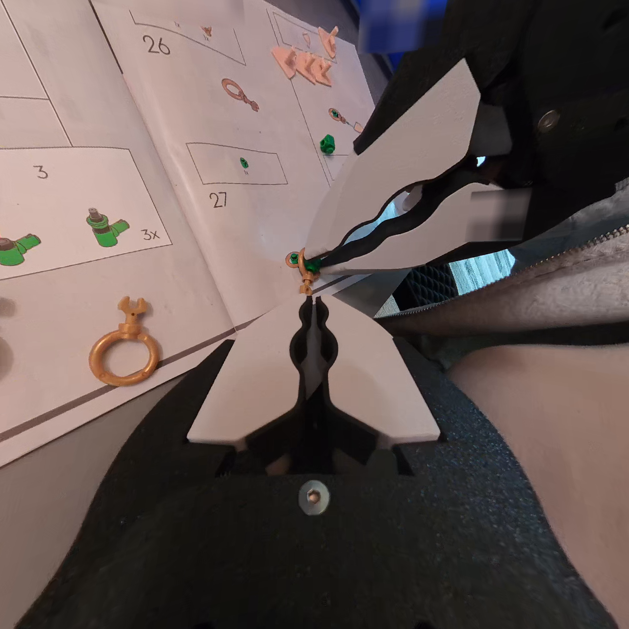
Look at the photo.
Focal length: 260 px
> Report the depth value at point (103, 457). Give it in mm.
86 mm
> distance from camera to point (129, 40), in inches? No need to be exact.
4 in
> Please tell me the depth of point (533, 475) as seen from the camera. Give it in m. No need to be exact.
0.12 m
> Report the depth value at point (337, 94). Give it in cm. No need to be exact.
20 cm
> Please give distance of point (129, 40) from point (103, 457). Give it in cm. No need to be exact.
16 cm
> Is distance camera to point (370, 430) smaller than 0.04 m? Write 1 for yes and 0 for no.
0
